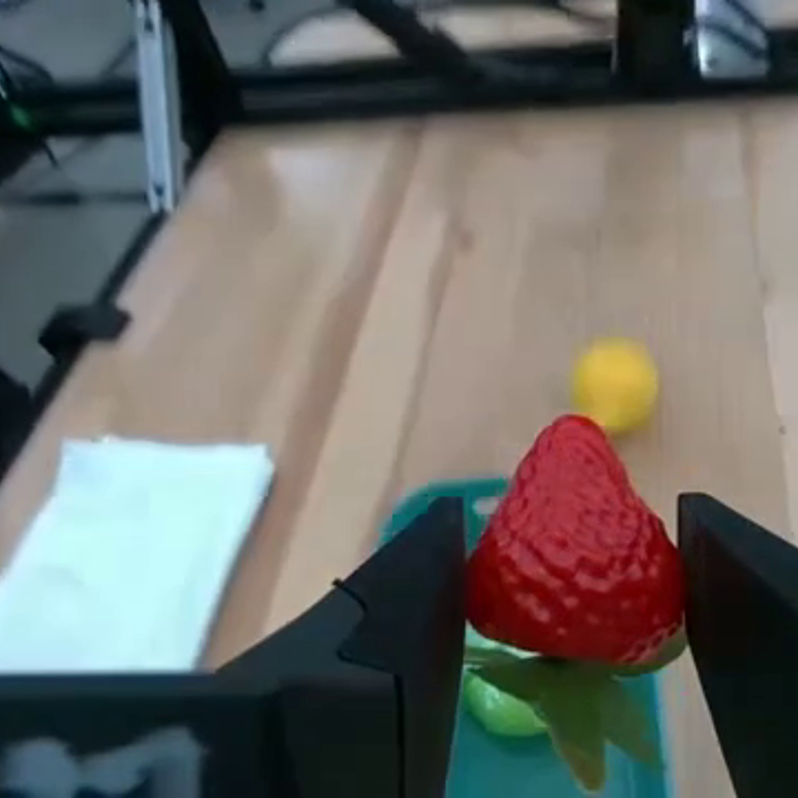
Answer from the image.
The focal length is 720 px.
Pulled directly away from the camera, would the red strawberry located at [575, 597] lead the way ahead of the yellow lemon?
no

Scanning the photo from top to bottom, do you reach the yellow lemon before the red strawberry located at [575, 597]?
yes

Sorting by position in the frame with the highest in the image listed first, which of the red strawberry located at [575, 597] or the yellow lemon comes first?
the yellow lemon

